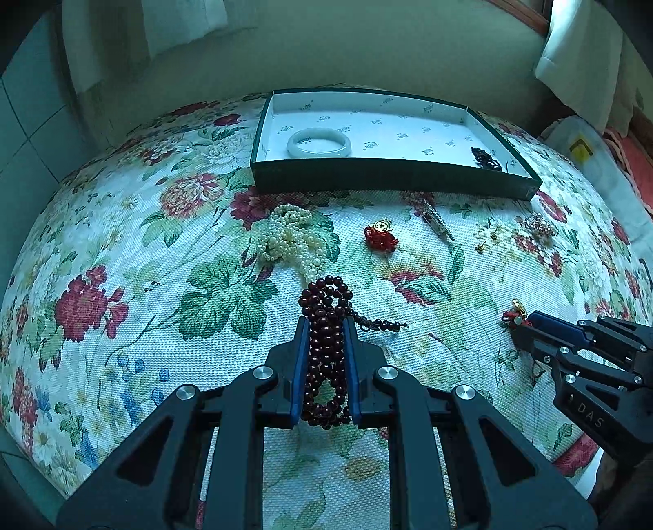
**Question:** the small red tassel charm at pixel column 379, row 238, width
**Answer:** 0.019 metres.

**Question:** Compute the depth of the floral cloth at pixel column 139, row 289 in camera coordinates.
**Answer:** 0.157 metres.

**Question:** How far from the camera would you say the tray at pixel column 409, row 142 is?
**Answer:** 0.281 metres.

